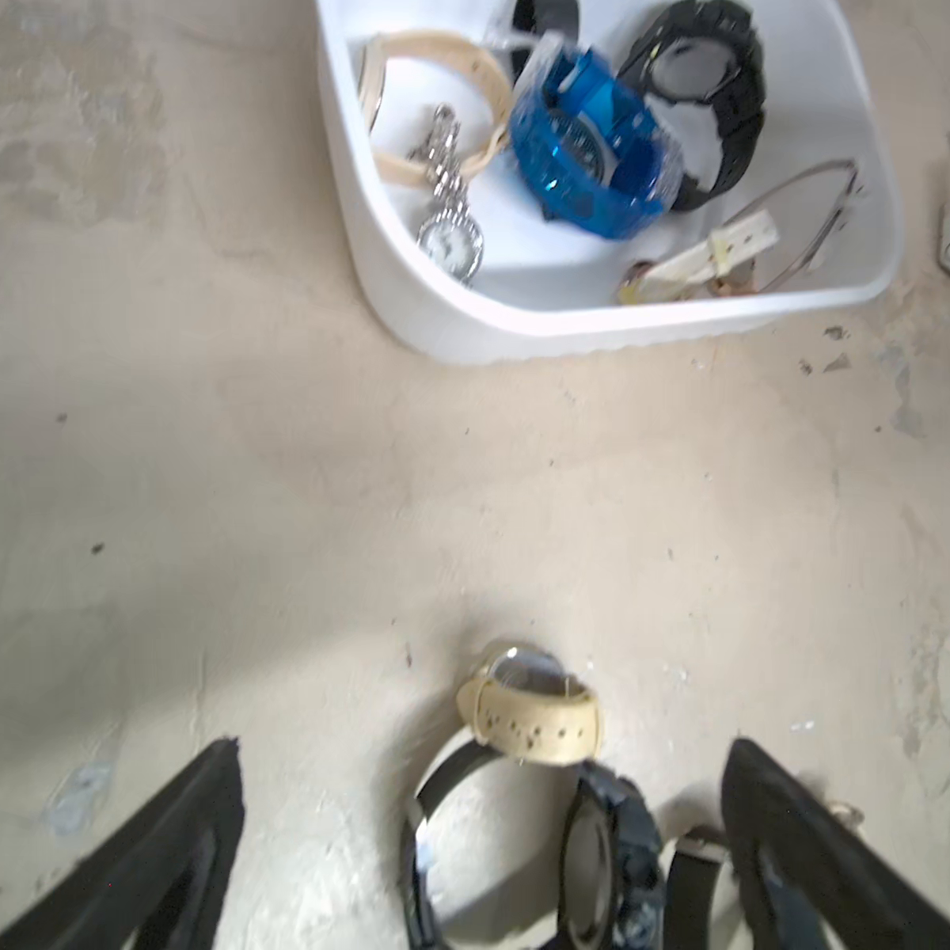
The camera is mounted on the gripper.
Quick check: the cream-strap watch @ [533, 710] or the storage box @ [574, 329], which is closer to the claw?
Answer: Comparing the cream-strap watch @ [533, 710] with the storage box @ [574, 329], the fingertips are nearer to the cream-strap watch.
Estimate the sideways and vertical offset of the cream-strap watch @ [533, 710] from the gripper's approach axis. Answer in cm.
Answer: The in-plane displacement from the gripper axis to the cream-strap watch @ [533, 710] amounts to 1.3 centimetres right and 3.7 centimetres down.
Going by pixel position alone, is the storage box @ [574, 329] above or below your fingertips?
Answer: In the picture, the storage box @ [574, 329] is above the fingertips.
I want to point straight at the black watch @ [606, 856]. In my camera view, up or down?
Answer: The gripper, to aim squarely at the black watch @ [606, 856], must move in the image down.
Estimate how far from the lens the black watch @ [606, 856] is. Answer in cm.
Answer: The black watch @ [606, 856] is at a depth of 15.8 centimetres.
